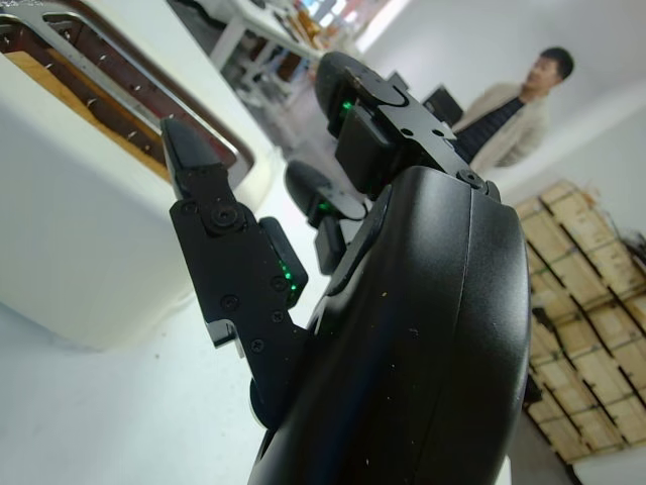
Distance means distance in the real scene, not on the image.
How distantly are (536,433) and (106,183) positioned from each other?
12.158ft

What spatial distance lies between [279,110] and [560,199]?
7.719 feet

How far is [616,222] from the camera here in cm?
224.4

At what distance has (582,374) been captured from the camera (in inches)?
92.40

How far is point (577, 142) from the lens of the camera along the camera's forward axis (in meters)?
2.38

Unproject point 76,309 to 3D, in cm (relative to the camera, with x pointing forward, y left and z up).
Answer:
(19.9, 15.6, -4.8)

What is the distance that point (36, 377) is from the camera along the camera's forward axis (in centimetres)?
19.8

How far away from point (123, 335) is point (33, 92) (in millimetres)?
167

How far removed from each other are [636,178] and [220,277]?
3232 millimetres

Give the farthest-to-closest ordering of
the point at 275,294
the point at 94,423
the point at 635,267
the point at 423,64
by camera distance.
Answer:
the point at 423,64
the point at 635,267
the point at 94,423
the point at 275,294

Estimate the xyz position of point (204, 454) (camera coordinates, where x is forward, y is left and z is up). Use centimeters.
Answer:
(24.3, 8.7, -17.5)

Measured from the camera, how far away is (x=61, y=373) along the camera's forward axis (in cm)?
20.9

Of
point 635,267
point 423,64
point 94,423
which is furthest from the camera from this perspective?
point 423,64

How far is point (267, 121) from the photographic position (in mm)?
2481

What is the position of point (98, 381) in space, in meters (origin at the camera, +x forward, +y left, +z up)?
(0.221, 0.158, -0.106)

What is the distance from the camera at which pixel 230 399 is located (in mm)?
282

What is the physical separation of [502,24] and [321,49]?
79.45 inches

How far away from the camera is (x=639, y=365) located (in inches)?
82.05

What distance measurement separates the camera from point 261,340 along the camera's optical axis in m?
0.07

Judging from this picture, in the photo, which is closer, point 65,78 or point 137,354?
point 65,78

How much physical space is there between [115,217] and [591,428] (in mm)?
3615

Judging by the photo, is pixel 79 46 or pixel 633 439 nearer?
pixel 79 46
